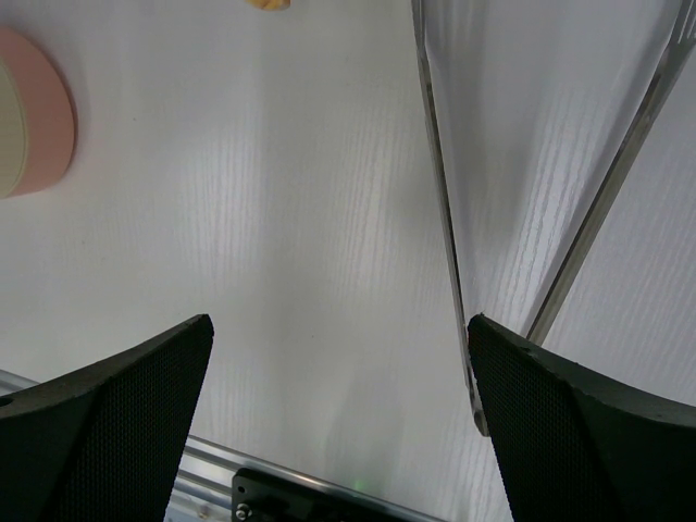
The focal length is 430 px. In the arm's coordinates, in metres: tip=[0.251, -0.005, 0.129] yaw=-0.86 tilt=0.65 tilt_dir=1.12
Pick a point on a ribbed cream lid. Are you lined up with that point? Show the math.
Ribbed cream lid: at (13, 125)
Going straight down, the gripper lands at: (395, 245)
Gap right in the image ~ -0.227 m
Gap up in the image ~ 0.069 m
Image right, in the arm's axes = (cos(yaw), sin(yaw)) = (cos(-0.86), sin(-0.86)) = (0.652, -0.758)
Image up, in the arm's axes = (-sin(yaw), cos(yaw)) = (0.758, 0.652)
Move = gap right * image right + gap up * image up = -0.227 * (0.652, -0.758) + 0.069 * (0.758, 0.652) = (-0.096, 0.217) m
New position = tip + move = (0.251, -0.005) + (-0.096, 0.217) = (0.155, 0.212) m
Length of the move = sqrt((-0.096)**2 + 0.217**2) = 0.237 m
Lined up (within 0.02 m)? 0.237 >= 0.02, so no
